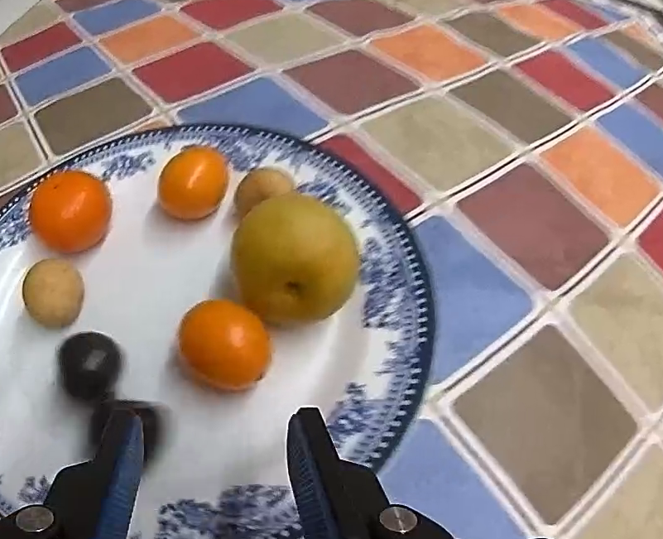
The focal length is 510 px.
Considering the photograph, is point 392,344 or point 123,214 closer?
point 392,344

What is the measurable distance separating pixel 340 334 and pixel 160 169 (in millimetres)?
128

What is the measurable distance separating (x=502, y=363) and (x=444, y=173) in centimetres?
10.9

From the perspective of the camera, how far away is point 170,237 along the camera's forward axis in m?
0.225

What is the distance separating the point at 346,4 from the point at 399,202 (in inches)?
9.30

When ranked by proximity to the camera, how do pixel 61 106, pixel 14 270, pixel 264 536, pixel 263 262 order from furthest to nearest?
pixel 61 106 > pixel 14 270 > pixel 263 262 > pixel 264 536

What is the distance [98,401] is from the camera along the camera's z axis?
6.43 inches

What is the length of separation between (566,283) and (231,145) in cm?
18.0

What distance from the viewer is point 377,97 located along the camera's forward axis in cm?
30.5

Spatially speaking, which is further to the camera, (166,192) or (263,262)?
(166,192)

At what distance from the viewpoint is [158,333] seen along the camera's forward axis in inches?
7.69

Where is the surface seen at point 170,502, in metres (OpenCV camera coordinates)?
(-0.051, 0.078, 0.151)

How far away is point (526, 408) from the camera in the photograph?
188 mm

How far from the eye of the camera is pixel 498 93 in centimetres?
31.8

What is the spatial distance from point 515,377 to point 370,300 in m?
0.068

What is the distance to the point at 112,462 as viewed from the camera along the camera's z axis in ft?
0.282

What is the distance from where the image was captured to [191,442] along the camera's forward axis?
0.554 feet

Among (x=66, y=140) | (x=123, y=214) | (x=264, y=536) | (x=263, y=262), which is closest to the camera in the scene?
(x=264, y=536)

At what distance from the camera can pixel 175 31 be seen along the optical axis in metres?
0.361

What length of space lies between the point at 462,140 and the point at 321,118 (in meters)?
0.082

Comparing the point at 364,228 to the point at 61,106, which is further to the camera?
the point at 61,106

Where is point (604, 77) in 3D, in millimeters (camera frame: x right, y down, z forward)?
(230, -152, 353)

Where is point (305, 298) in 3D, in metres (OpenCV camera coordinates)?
(-0.009, 0.010, 0.179)
